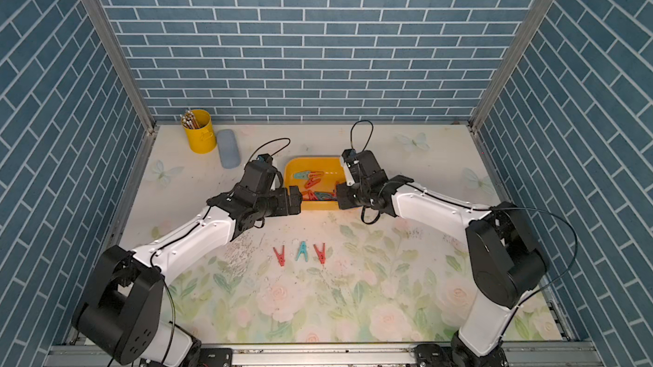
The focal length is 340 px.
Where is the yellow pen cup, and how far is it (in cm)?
(202, 139), 107.7 cm
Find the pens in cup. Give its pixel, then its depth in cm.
(188, 120), 100.0 cm
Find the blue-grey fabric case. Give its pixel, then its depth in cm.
(228, 151), 112.0 cm
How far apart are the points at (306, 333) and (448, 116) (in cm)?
90.0
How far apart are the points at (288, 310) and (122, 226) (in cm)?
54.3
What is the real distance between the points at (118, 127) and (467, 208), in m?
0.99
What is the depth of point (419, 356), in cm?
76.3
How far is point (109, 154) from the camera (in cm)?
102.4
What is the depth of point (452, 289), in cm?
86.7
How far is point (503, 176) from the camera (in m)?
1.13
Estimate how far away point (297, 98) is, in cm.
118.2
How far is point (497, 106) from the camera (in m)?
1.16
